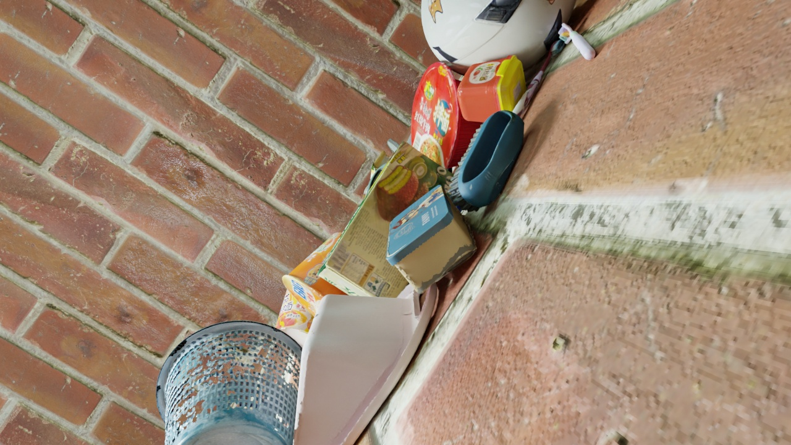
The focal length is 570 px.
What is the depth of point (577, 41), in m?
0.70
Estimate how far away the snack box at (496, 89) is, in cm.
82.2
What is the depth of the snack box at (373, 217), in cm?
83.6
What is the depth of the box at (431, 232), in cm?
65.5
